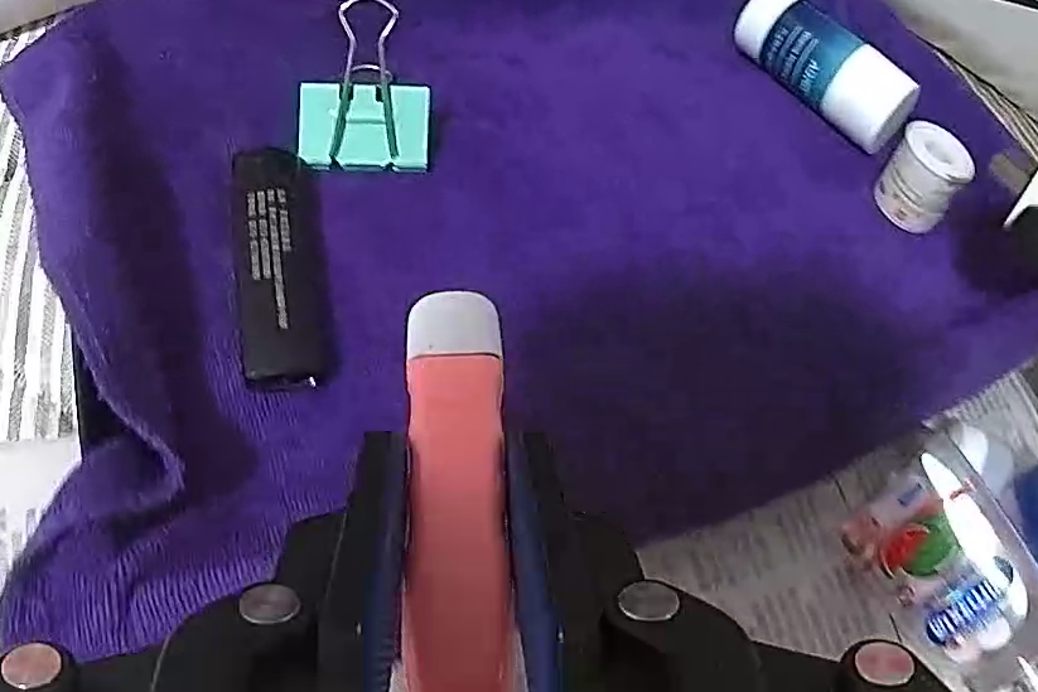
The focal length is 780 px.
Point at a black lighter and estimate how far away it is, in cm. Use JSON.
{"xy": [279, 285], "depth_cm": 20.1}
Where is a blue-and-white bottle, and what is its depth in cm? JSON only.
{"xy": [825, 80], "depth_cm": 26.9}
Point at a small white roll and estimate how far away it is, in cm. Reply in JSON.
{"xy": [922, 174], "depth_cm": 23.7}
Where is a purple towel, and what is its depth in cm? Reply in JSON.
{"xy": [592, 291], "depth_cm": 22.2}
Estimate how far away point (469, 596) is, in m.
0.104
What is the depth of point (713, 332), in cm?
21.8
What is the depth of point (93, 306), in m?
0.168
